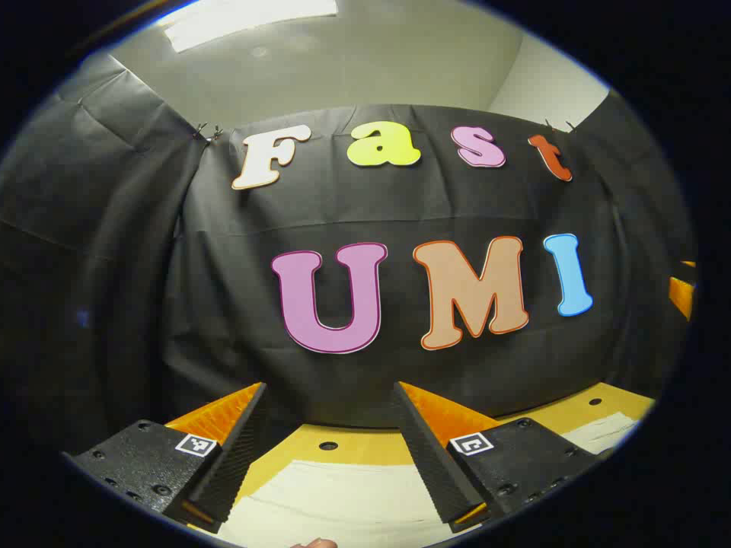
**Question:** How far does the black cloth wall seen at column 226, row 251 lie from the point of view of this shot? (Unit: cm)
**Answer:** roughly 58.0 centimetres

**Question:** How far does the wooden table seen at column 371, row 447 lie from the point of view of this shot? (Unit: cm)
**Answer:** roughly 48.6 centimetres

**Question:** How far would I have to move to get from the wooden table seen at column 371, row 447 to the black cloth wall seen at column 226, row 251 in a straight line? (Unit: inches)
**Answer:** roughly 28.4 inches

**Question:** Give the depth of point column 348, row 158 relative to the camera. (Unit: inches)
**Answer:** roughly 24.1 inches

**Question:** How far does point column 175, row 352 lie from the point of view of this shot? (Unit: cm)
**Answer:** roughly 53.7 centimetres

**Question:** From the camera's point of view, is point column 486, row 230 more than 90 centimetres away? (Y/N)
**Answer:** N

